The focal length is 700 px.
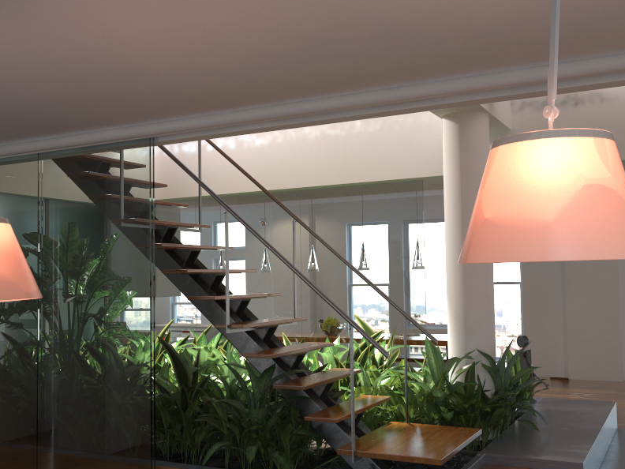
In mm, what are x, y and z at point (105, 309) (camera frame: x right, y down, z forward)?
(-1237, 451, 4234)

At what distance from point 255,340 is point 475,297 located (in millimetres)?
1521

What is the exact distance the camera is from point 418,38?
265cm

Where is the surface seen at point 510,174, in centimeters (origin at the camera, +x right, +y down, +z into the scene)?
(36, -11, 125)

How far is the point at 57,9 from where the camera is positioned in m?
2.35

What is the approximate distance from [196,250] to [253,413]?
1317 mm

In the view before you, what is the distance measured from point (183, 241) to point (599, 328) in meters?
5.76

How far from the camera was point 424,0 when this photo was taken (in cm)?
229

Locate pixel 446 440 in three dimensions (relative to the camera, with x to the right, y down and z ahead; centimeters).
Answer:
(74, 114, 384)

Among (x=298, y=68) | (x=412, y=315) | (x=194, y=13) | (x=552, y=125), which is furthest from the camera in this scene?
(x=412, y=315)

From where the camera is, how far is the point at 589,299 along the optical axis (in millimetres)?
9393

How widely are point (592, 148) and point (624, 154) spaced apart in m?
4.22

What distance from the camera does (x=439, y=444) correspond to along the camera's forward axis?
3.76 m

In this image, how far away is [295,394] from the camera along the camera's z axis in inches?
164

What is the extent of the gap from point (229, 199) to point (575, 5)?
4856 mm

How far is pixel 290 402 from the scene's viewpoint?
417cm

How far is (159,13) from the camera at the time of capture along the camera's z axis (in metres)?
2.39

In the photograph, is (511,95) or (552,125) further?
(511,95)

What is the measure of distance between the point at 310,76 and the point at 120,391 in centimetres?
221

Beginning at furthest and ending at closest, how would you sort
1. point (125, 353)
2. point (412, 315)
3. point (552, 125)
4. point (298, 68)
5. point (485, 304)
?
point (412, 315) → point (485, 304) → point (125, 353) → point (298, 68) → point (552, 125)

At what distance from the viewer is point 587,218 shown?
1.18 meters

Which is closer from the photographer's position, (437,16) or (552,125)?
(552,125)

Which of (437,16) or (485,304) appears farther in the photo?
(485,304)
